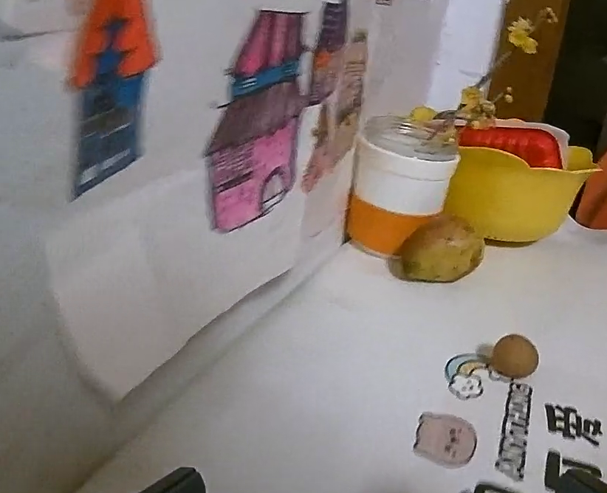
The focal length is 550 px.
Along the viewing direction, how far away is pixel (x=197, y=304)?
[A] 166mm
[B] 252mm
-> B
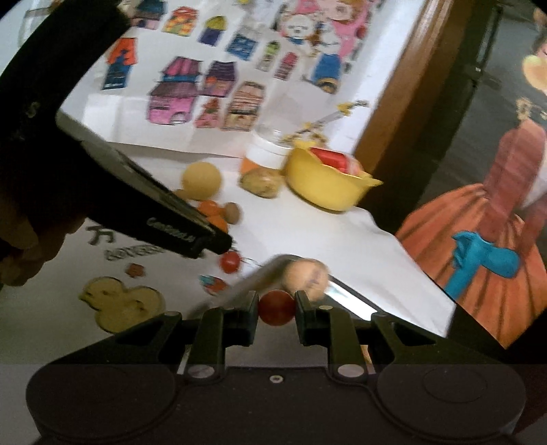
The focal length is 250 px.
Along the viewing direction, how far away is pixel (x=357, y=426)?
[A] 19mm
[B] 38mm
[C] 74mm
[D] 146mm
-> B
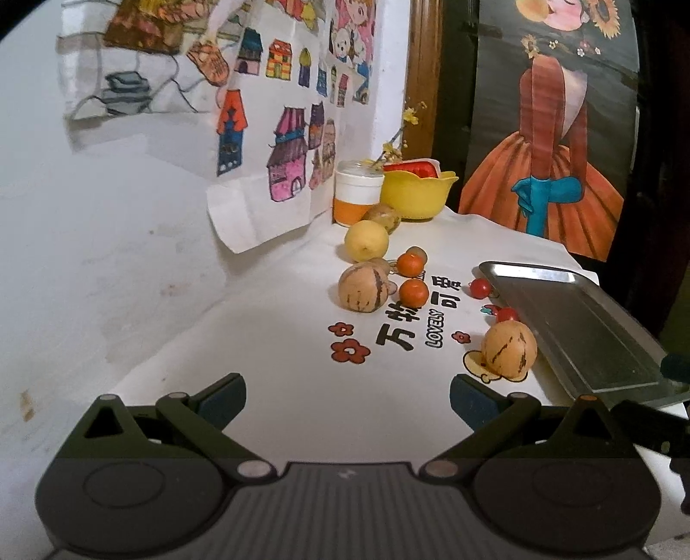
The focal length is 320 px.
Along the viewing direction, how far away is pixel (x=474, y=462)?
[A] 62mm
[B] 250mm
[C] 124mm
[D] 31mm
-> A
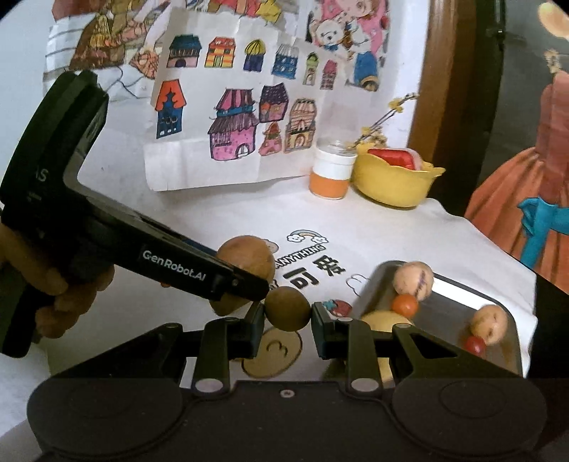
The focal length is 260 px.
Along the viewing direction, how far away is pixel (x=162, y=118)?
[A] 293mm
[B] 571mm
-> A
